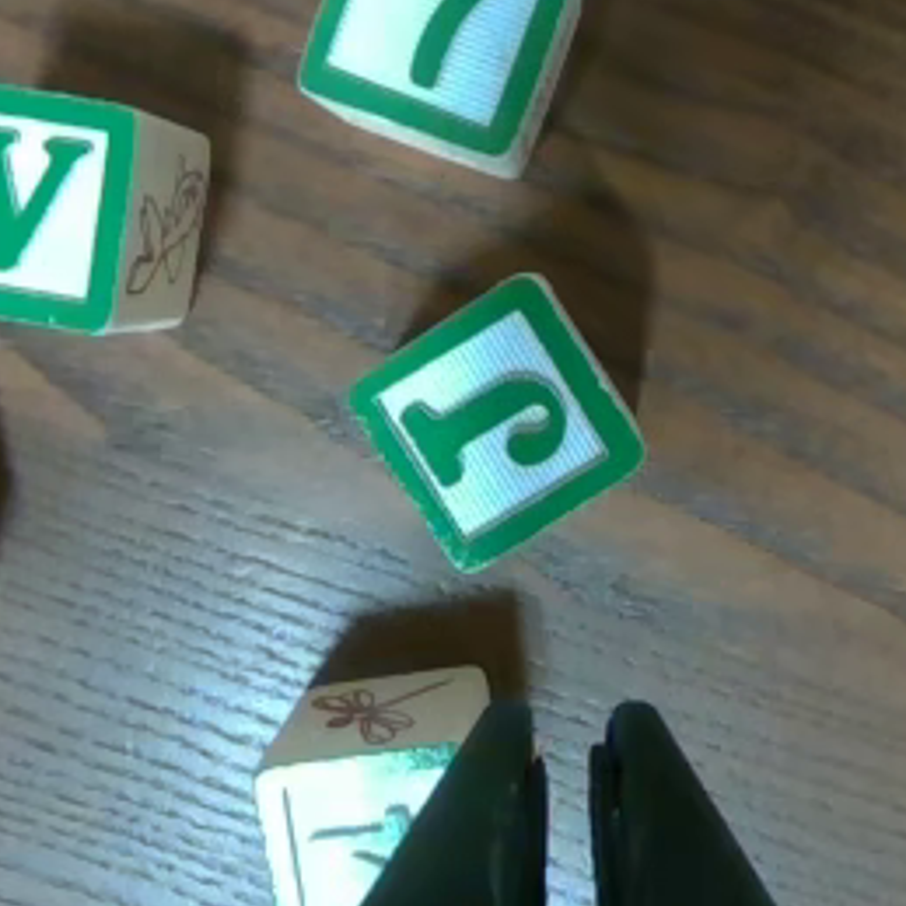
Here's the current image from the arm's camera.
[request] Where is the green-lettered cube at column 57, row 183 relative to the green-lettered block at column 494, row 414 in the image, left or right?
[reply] left
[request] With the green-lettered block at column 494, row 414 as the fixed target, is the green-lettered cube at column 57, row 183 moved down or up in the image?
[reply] down
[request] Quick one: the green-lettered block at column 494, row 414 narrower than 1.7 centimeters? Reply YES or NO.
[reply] NO
